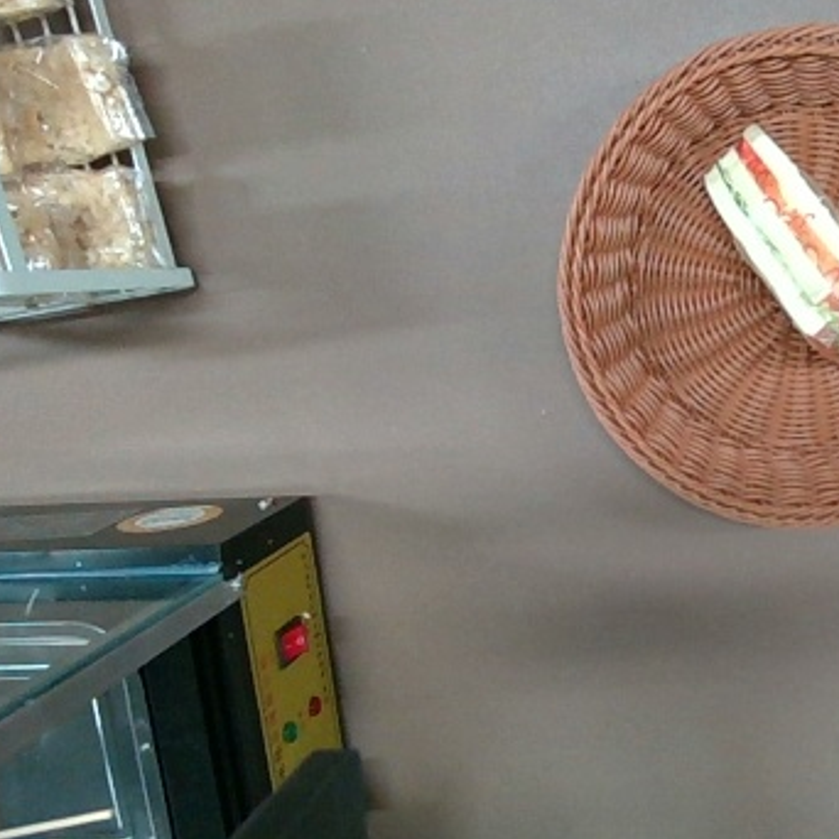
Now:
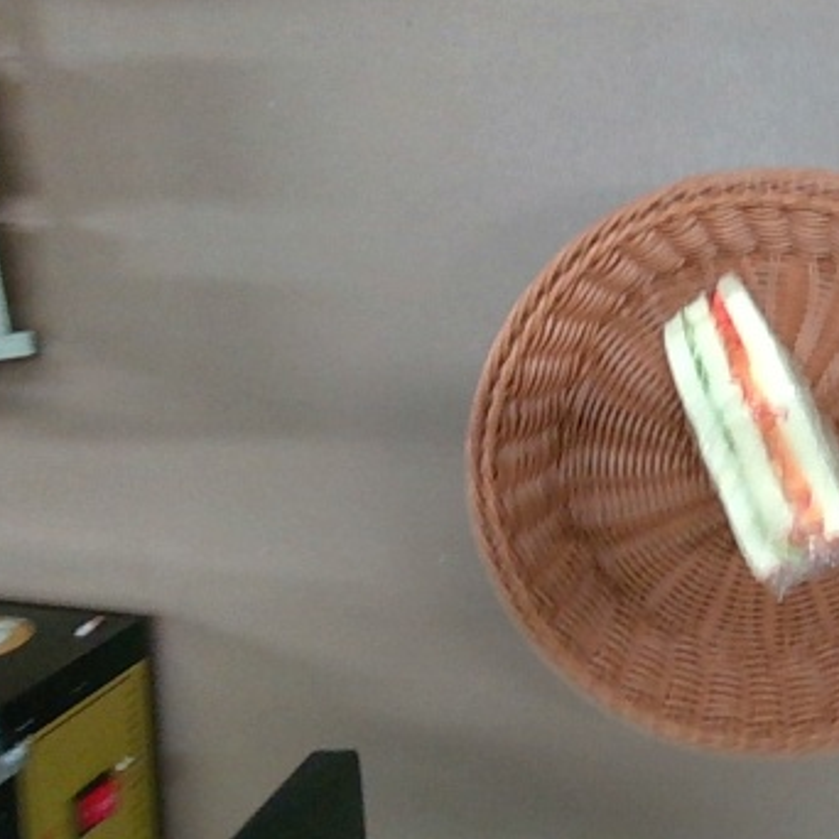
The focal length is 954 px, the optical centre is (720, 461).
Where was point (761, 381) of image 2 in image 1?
[790, 196]
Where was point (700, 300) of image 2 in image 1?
[730, 151]
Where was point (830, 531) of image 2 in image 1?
out of view
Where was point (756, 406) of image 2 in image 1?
[788, 214]
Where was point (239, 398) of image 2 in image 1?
[362, 299]
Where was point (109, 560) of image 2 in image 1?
[270, 454]
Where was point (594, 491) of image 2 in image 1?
[664, 330]
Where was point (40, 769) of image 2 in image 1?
[252, 602]
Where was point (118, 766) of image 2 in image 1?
[304, 615]
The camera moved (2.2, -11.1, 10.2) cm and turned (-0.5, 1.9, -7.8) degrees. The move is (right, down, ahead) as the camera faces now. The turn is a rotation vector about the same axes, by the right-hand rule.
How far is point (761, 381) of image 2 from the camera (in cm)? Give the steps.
In image 1: (790, 196)
Lens distortion: small
Without the rotation = (790, 196) rotated by (0.5, -1.9, 7.8) degrees = (794, 198)
Shift in y = 198 − 381 = -183 px
Pixels from centre = 198 − 461 = -263 px
Depth = (focal length × move down − pixels from centre × move ahead) / shift = (954 × (-11.1) − (-263) × 10.2) / (-183) = (-10589.4 − (-2682.6)) / (-183) = -7906.8 / (-183) = 43.2 cm
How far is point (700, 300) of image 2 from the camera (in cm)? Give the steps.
In image 1: (730, 151)
Lens distortion: small
Without the rotation = (730, 151) rotated by (0.5, -1.9, 7.8) degrees = (741, 144)
Shift in y = 144 − 300 = -156 px
Pixels from centre = 144 − 461 = -317 px
Depth = (focal length × move down − pixels from centre × move ahead) / shift = (954 × (-11.1) − (-317) × 10.2) / (-156) = (-10589.4 − (-3233.4)) / (-156) = -7356 / (-156) = 47.2 cm
